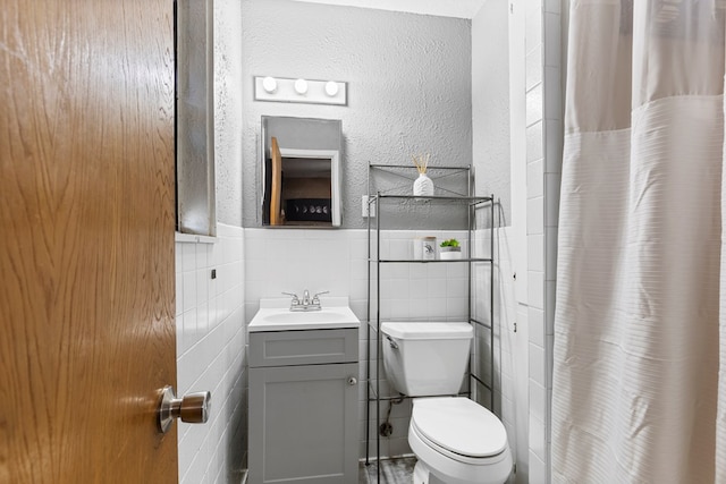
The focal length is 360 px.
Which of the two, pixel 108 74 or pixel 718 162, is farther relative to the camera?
pixel 718 162

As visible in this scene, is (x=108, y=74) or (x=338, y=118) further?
(x=338, y=118)

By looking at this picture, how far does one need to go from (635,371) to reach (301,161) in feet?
5.99

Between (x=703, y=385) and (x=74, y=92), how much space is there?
0.96 metres

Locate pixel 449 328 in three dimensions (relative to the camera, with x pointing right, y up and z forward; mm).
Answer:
(465, -462, 1913)

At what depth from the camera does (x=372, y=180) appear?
2.18 meters

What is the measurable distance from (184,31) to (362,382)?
6.08 ft

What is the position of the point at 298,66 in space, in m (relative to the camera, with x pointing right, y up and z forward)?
(-0.38, 1.04, 2.12)

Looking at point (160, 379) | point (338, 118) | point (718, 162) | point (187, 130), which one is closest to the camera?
point (160, 379)

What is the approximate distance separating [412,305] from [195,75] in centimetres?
161

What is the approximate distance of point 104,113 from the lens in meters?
0.36

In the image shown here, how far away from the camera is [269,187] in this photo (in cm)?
206

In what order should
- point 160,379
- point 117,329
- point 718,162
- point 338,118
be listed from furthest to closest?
1. point 338,118
2. point 718,162
3. point 160,379
4. point 117,329

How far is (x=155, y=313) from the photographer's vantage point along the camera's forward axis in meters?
0.50

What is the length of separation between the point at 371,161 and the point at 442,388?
1.35 meters

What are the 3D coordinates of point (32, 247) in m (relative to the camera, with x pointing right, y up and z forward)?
(-0.23, 0.00, 0.25)

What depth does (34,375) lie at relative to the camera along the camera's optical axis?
0.83ft

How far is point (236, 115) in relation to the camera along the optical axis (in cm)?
184

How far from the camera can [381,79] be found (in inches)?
86.8

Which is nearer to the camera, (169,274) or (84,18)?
(84,18)

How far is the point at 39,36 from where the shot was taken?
10.3 inches

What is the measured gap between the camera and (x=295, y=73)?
2119mm

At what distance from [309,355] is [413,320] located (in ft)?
2.41
